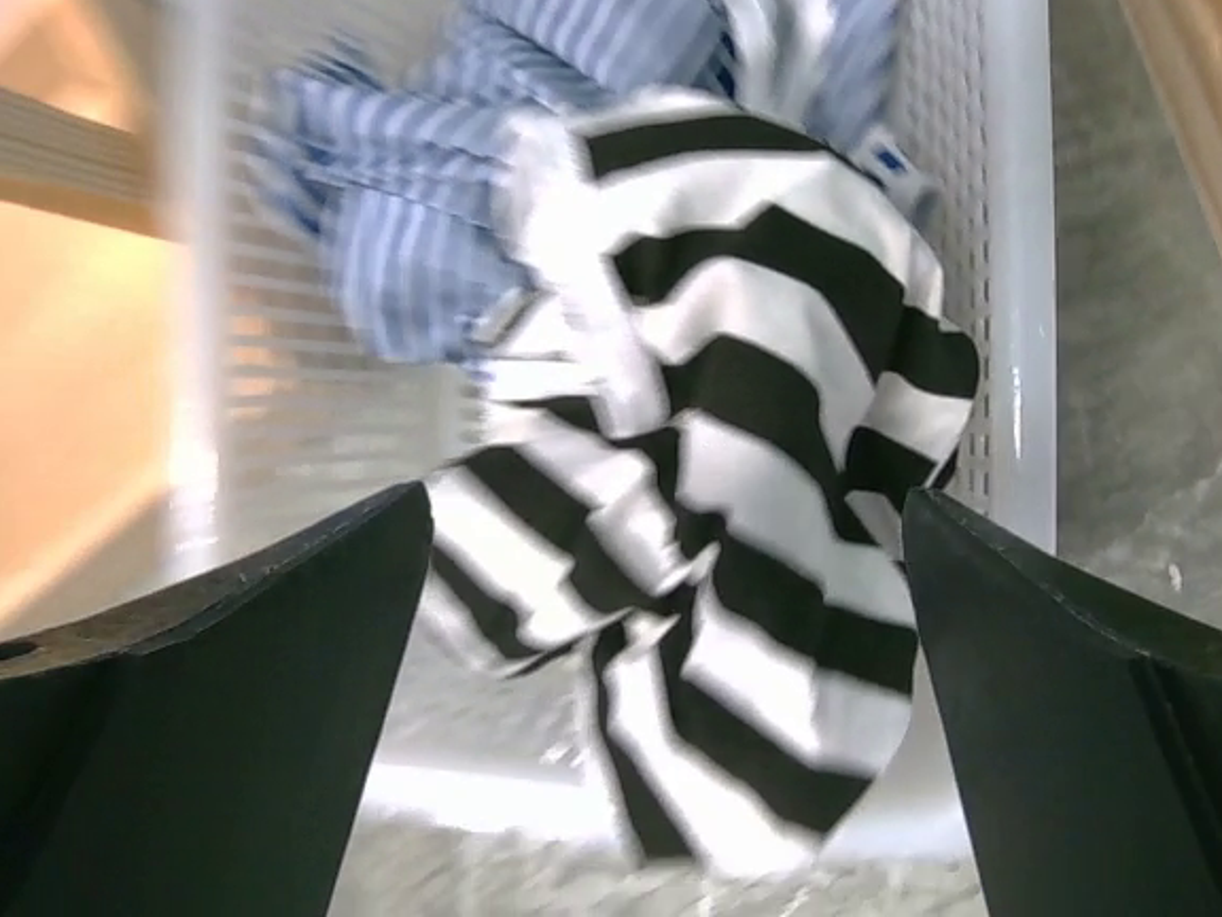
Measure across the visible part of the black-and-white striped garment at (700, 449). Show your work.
Actual size ≈ 18.5 cm
Endpoints: (624, 824), (768, 121)
Size in the image = √((768 − 624)² + (824 − 121)²) = 718 px
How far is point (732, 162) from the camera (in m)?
0.209
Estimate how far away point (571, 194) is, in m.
0.217
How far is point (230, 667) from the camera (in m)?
0.087
